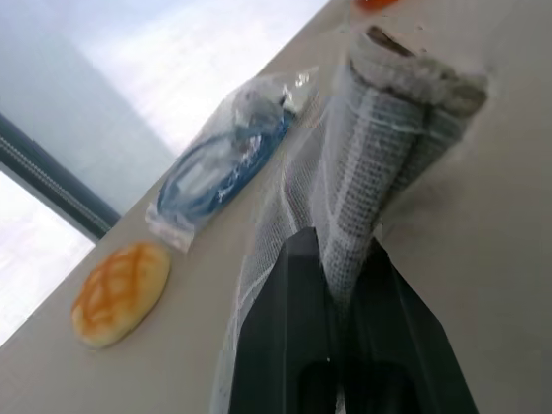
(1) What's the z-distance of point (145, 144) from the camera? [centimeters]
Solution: ~79.8cm
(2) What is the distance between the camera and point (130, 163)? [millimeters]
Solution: ~798mm
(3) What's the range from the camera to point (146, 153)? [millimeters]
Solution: ~804mm
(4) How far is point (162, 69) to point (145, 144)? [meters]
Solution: ~0.151m
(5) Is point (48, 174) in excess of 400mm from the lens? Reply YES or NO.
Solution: YES
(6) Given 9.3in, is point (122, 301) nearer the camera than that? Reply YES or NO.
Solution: NO
